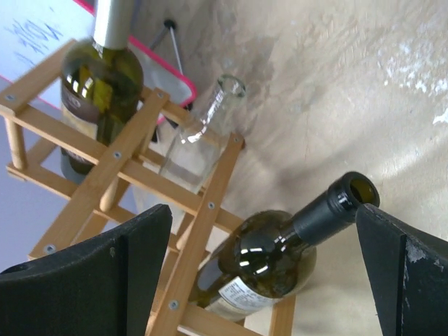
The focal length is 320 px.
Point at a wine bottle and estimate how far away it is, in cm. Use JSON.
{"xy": [255, 271], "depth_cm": 24.2}
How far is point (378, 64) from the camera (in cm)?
24.9
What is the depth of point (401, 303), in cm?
10.2
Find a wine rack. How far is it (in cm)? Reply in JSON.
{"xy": [119, 171], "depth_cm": 29.7}
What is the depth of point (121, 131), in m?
0.32
